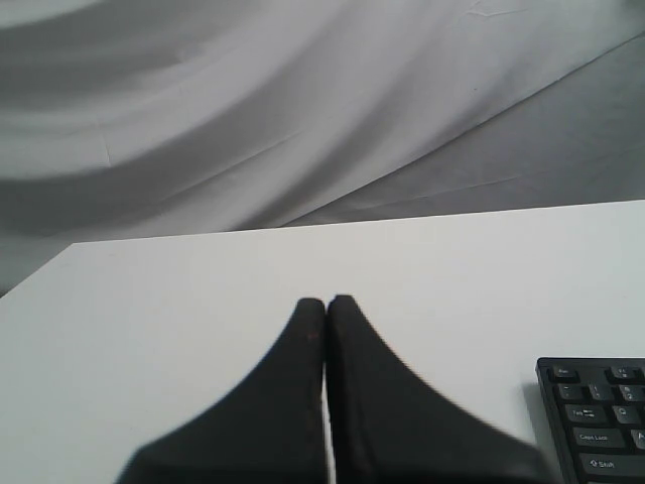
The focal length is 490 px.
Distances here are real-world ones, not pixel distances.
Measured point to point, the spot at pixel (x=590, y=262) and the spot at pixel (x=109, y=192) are 1003 mm apart.
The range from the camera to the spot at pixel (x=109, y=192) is 1145 mm.
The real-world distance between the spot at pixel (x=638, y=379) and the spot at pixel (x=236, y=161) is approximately 945 mm.
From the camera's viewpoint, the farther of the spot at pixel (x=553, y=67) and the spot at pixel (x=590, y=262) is the spot at pixel (x=553, y=67).
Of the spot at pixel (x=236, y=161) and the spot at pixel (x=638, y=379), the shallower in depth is the spot at pixel (x=638, y=379).
